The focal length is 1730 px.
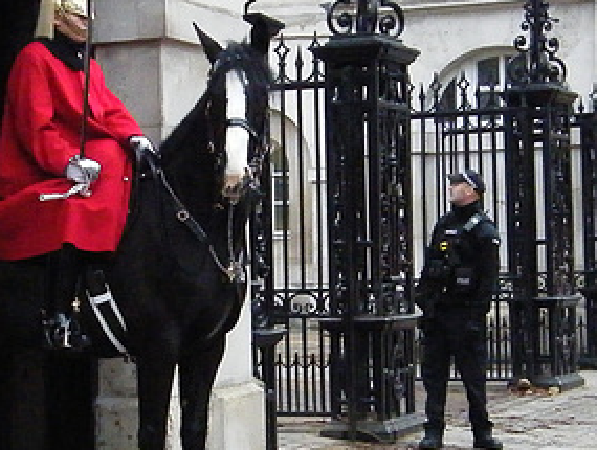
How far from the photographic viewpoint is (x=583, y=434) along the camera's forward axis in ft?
43.8

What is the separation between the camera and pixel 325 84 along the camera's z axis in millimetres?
13100

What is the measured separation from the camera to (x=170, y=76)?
375 inches

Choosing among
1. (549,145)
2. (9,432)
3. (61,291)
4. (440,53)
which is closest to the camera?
(61,291)

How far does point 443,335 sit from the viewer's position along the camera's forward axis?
12329 millimetres

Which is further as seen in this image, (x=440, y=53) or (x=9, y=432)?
(x=440, y=53)

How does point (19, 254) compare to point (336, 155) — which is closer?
point (19, 254)

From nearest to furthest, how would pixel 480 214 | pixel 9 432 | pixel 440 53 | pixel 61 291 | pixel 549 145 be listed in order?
pixel 61 291
pixel 9 432
pixel 480 214
pixel 549 145
pixel 440 53

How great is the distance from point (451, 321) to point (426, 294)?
26cm

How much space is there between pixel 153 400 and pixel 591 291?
11054 millimetres

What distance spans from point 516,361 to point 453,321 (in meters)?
4.70

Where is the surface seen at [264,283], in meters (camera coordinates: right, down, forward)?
(-0.25, 0.43, 12.77)

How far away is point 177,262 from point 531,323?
8975 millimetres

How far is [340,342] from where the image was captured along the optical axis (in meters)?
13.0

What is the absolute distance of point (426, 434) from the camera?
12.5 m

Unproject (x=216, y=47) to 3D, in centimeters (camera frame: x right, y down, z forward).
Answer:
(-40, -87, 845)

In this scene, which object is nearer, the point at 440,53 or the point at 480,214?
the point at 480,214

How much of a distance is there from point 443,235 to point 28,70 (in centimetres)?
460

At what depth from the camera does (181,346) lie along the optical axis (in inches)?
329

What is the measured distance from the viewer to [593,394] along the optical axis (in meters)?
16.4

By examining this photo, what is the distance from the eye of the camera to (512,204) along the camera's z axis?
16774mm

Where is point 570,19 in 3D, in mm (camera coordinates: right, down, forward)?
(3075, -2319, 19574)

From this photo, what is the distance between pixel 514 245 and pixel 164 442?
8.78m
